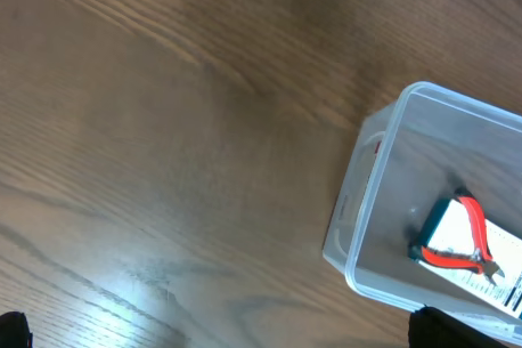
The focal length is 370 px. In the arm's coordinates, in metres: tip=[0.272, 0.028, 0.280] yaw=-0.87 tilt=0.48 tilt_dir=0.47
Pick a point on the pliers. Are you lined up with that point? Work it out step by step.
Pliers: at (478, 262)
Spot straight below the gripper: (197, 231)
Offset right in the picture ~ 0.291 m
Offset up in the picture ~ -0.029 m
Picture right, in the arm's axes = (cos(yaw), sin(yaw)) = (cos(-0.87), sin(-0.87)) = (0.645, -0.764)
Picture up, in the arm's axes = (-sin(yaw), cos(yaw)) = (0.764, 0.645)
Move = offset right * picture right + offset up * picture up = 0.291 * (0.645, -0.764) + (-0.029) * (0.764, 0.645) = (0.166, -0.241) m
Target = tip + move = (0.272, 0.028) + (0.166, -0.241) = (0.438, -0.213) m
Length of the move = sqrt(0.166**2 + (-0.241)**2) = 0.293 m
Lined up (within 0.02 m)? 0.293 >= 0.02, so no
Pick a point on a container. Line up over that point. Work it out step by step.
Container: at (458, 143)
Spot straight below the gripper: (197, 231)
Offset right in the picture ~ 0.282 m
Offset up in the picture ~ 0.098 m
Picture right, in the arm's axes = (cos(yaw), sin(yaw)) = (cos(-0.87), sin(-0.87)) = (0.645, -0.764)
Picture up, in the arm's axes = (-sin(yaw), cos(yaw)) = (0.764, 0.645)
Move = offset right * picture right + offset up * picture up = 0.282 * (0.645, -0.764) + 0.098 * (0.764, 0.645) = (0.257, -0.152) m
Target = tip + move = (0.272, 0.028) + (0.257, -0.152) = (0.529, -0.124) m
Length of the move = sqrt(0.257**2 + (-0.152)**2) = 0.299 m
Lined up to begin with (within 0.02 m)? 0.299 >= 0.02, so no
